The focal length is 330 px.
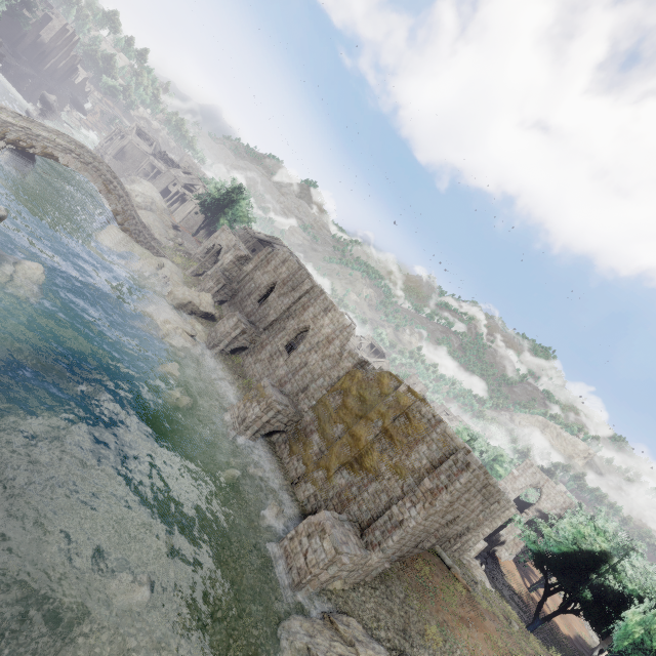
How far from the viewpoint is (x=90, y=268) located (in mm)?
25500

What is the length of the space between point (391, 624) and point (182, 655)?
10462 mm

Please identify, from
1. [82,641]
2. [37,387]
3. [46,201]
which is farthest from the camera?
[46,201]

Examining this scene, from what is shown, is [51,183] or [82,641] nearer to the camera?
[82,641]

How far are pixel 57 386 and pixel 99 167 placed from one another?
970 inches

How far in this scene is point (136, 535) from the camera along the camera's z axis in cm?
1188

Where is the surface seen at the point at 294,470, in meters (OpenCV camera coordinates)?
(-2.13, 9.16, 21.02)

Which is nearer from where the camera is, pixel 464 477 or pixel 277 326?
pixel 464 477

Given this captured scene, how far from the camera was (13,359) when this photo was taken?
45.5ft

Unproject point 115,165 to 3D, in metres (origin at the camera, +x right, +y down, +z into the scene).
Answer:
(-45.96, -35.11, 70.88)

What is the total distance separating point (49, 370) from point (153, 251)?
2464cm

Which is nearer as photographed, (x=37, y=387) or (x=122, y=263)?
(x=37, y=387)

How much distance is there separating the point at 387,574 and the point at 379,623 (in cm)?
285

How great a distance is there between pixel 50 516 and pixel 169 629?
16.9ft

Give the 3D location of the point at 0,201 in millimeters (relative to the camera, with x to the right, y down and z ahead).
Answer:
(-22683, -8768, 22719)

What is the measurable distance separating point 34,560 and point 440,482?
15571mm

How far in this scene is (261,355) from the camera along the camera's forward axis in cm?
2859

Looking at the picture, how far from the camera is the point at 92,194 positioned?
132ft

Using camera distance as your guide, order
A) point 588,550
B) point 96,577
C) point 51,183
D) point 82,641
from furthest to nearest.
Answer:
point 51,183, point 588,550, point 96,577, point 82,641

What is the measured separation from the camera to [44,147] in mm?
27359

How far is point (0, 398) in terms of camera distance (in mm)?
12273

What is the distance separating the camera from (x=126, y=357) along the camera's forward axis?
1994 centimetres

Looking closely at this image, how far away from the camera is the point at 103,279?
999 inches
